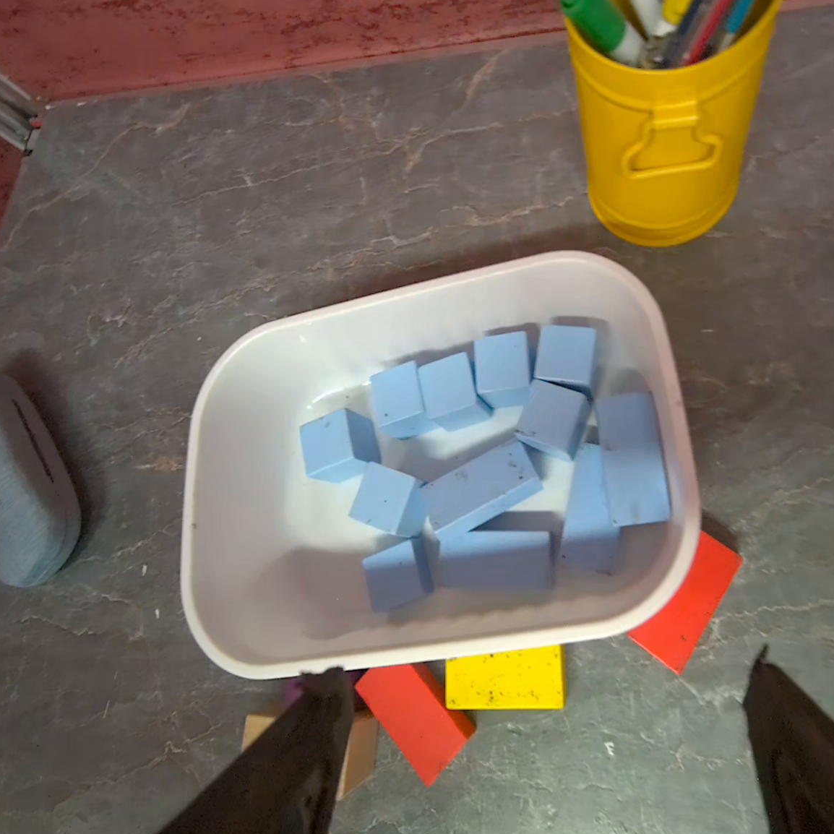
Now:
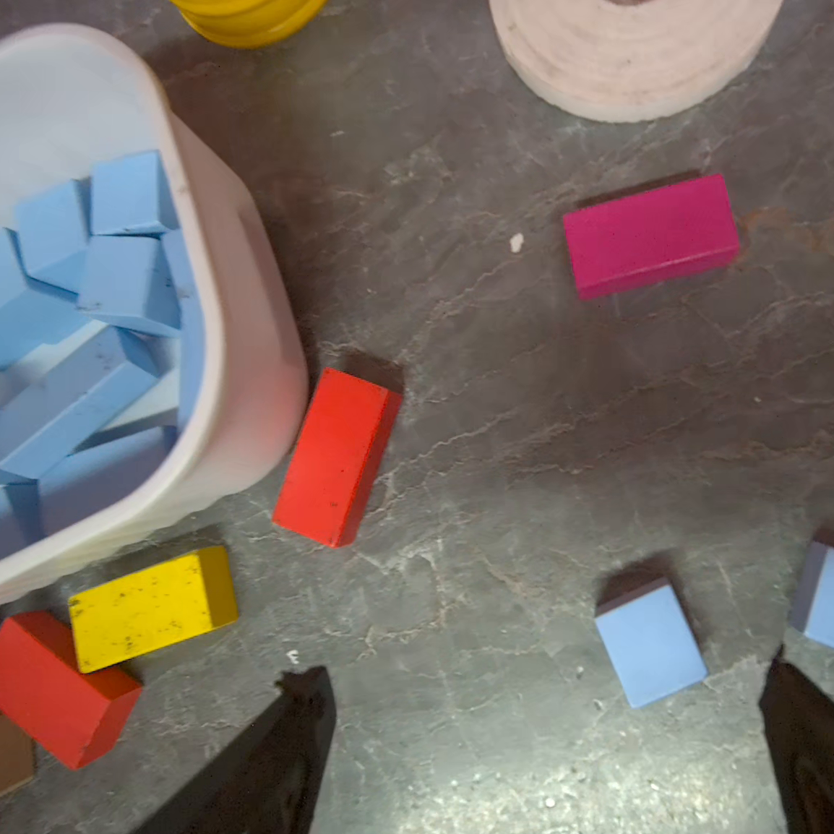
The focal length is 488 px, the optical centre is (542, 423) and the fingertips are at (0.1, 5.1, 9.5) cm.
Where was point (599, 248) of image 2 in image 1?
out of view
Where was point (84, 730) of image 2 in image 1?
[439, 751]
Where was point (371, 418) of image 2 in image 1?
[725, 577]
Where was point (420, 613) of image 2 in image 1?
[728, 747]
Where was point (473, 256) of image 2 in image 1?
[814, 461]
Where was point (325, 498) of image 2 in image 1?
[677, 631]
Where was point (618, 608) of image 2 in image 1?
out of view
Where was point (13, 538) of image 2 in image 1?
[413, 583]
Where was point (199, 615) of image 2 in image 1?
[554, 693]
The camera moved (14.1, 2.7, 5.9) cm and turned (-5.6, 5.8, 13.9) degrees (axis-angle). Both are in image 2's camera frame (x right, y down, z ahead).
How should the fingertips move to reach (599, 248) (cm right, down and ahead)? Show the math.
In image 1: out of view, so can't triangulate
Estimated depth ≈ 18.2 cm
Right of the camera ≈ 2.1 cm
Down from the camera ≈ -6.1 cm
Offset = (right, down, depth) − fingertips = (2.1, -6.1, 18.2) − (0.1, 5.1, 9.5) = (2.0, -11.2, 8.7) cm
Between the fingers? no
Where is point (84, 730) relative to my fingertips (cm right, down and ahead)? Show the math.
In image 1: (439, 751)
Lens distortion: small
Corrected for the turn = (439, 751) rotated by (5.6, -5.8, -13.9) degrees = (468, 711)
Parallax in x = 468 − 84 = 384 px
Pixels from centre = 468 − 542 = -74 px
Depth = (focal length × move right − pixels from centre × move ahead) ÷ parallax = (488 × 14.1 − (-74) × 5.9) ÷ 384 = (6880.8 − (-436.6)) ÷ 384 = 7317.4 ÷ 384 = 19.1 cm
Right of the camera ≈ -18.0 cm
Down from the camera ≈ 11.3 cm
Offset = (right, down, depth) − fingertips = (-18.0, 11.3, 19.1) − (0.1, 5.1, 9.5) = (-18.1, 6.2, 9.6) cm
Between the fingers? no
